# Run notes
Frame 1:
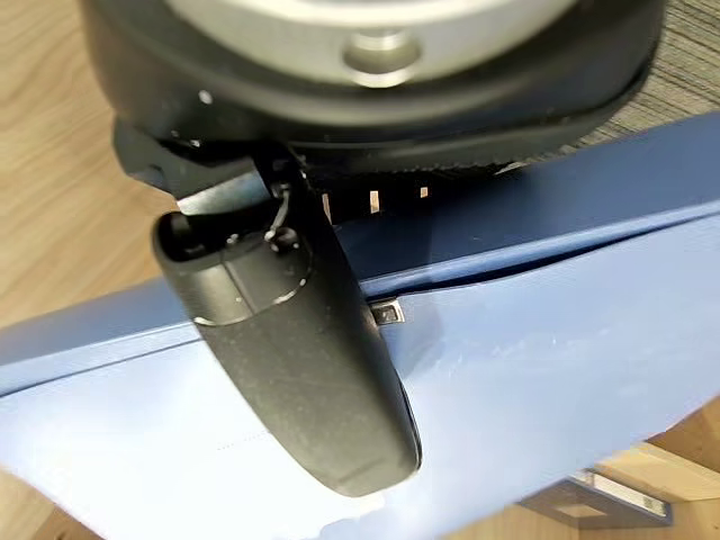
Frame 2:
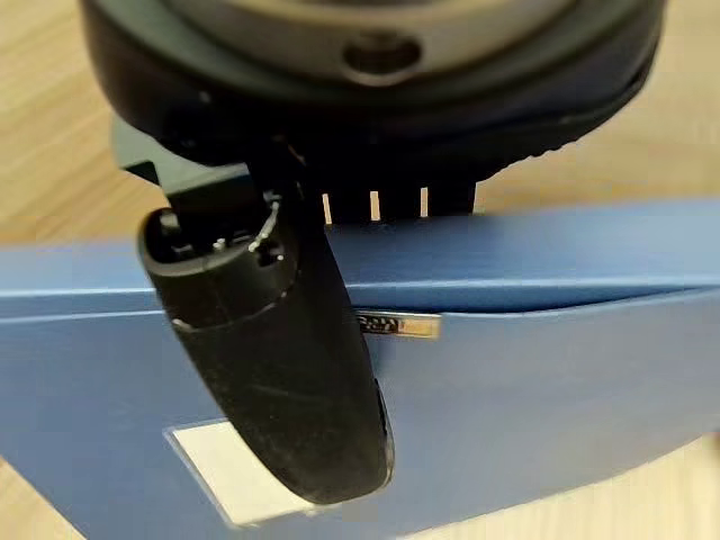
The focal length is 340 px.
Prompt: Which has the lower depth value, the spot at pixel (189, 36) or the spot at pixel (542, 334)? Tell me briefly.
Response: Should be the spot at pixel (189, 36).

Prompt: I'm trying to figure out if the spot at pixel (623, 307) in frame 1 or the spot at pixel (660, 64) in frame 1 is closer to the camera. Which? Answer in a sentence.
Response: The spot at pixel (623, 307) in frame 1 is nearer the lens.

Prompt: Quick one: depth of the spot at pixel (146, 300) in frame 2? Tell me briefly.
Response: 0.09 metres.

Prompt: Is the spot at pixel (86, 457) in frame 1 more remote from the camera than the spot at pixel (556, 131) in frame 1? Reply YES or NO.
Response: YES

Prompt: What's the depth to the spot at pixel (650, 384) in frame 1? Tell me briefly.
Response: 0.15 metres or so.

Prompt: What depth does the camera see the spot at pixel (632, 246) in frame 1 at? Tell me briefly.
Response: Approximately 0.09 metres.

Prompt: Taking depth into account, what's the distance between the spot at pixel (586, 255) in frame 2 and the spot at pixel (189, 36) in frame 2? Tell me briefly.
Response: Estimated: 0.09 metres.

